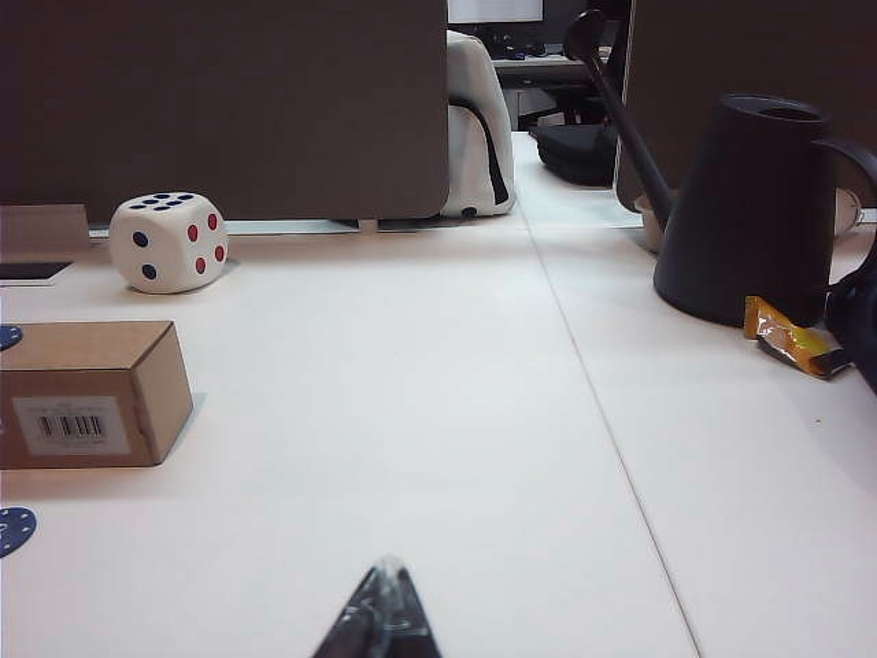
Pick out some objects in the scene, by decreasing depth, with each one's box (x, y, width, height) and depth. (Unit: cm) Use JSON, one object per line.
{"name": "black bag", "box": [532, 125, 86, 63], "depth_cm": 96.3}
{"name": "white backpack", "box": [440, 30, 75, 188], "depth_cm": 79.1}
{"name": "computer monitor", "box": [0, 0, 448, 225], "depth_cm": 70.4}
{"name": "computer monitor", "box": [615, 0, 262, 210], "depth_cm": 67.7}
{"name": "white dice", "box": [108, 192, 119, 101], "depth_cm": 58.7}
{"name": "black gooseneck kettle", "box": [565, 11, 312, 360], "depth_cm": 51.5}
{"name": "orange snack wrapper", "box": [744, 296, 107, 82], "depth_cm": 47.6}
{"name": "blue poker chip", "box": [0, 325, 23, 26], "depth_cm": 38.2}
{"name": "brown cardboard box", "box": [0, 321, 192, 148], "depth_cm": 35.4}
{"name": "blue poker chip", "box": [0, 507, 37, 51], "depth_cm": 33.1}

